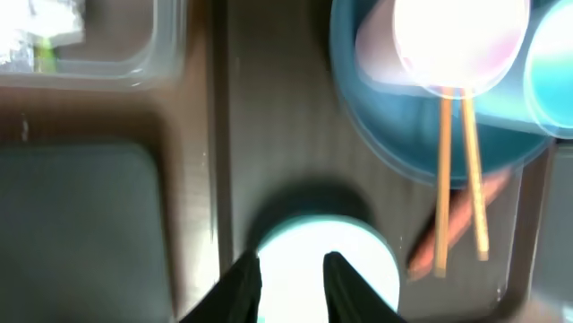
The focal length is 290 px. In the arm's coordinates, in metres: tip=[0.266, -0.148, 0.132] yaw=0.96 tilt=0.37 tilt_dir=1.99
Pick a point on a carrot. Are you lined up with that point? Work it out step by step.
Carrot: at (462, 222)
Going straight down, the gripper lands at: (253, 179)
Error right in the picture ≈ 0.175 m
Error up in the picture ≈ -0.039 m
Picture right, in the arm's axes = (cos(yaw), sin(yaw)) = (cos(0.96), sin(0.96)) = (0.574, 0.819)
Picture up, in the arm's axes = (-sin(yaw), cos(yaw)) = (-0.819, 0.574)
Move = error right × picture right + error up × picture up = 0.175 × (0.574, 0.819) + (-0.039) × (-0.819, 0.574) = (0.132, 0.121) m
New position = tip + move = (0.266, -0.148) + (0.132, 0.121) = (0.398, -0.027) m
Distance to move = √(0.132² + 0.121²) = 0.179 m
Lined up (within 0.02 m)? 0.179 ≥ 0.02, so no
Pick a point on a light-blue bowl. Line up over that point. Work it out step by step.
Light-blue bowl: at (395, 117)
Going straight down, the gripper lands at: (253, 179)
Error right in the picture ≈ 0.116 m
Error up in the picture ≈ 0.049 m
Picture right, in the arm's axes = (cos(yaw), sin(yaw)) = (cos(0.96), sin(0.96)) = (0.574, 0.819)
Picture up, in the arm's axes = (-sin(yaw), cos(yaw)) = (-0.819, 0.574)
Move = error right × picture right + error up × picture up = 0.116 × (0.574, 0.819) + 0.049 × (-0.819, 0.574) = (0.026, 0.123) m
New position = tip + move = (0.266, -0.148) + (0.026, 0.123) = (0.292, -0.025) m
Distance to move = √(0.026² + 0.123²) = 0.126 m
Lined up already (within 0.02 m)? 0.126 ≥ 0.02, so no
